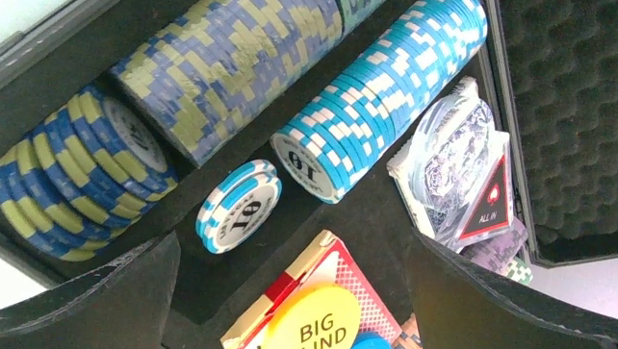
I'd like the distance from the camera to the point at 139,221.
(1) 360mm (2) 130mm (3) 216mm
(2)
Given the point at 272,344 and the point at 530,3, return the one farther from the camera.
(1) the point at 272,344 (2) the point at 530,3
(2)
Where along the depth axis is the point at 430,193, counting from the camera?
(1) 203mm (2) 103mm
(1)
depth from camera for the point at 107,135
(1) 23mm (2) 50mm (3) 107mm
(3)
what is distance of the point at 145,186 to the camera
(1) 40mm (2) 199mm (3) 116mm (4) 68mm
(3)
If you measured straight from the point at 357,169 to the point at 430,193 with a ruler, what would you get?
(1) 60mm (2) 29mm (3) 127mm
(1)
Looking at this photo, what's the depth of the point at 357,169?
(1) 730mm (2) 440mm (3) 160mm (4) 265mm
(3)
